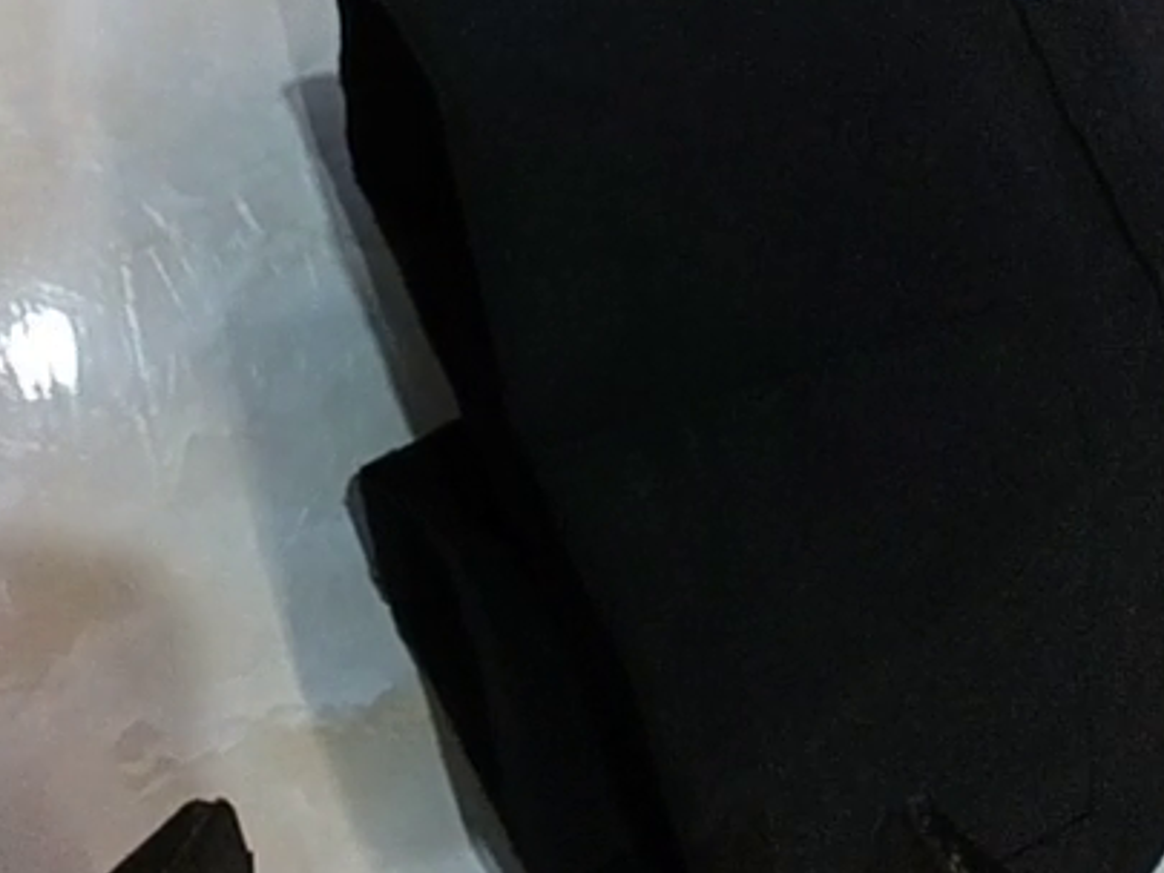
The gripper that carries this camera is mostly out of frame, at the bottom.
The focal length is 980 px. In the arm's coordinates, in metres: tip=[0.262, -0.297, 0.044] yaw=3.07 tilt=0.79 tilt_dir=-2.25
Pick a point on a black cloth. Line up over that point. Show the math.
Black cloth: at (823, 251)
Going straight down, the gripper lands at: (407, 778)
Offset right in the picture ~ 0.044 m
Offset up in the picture ~ 0.073 m
Picture right, in the arm's axes = (cos(yaw), sin(yaw)) = (cos(3.07), sin(3.07)) = (-0.997, 0.072)
Picture up, in the arm's axes = (-sin(yaw), cos(yaw)) = (-0.072, -0.997)
Move = offset right * picture right + offset up * picture up = 0.044 * (-0.997, 0.072) + 0.073 * (-0.072, -0.997) = (-0.049, -0.070) m
New position = tip + move = (0.262, -0.297) + (-0.049, -0.070) = (0.213, -0.367) m
Distance to move = sqrt((-0.049)**2 + (-0.070)**2) = 0.085 m
Lined up before the move (within 0.02 m)? 0.085 >= 0.02, so no
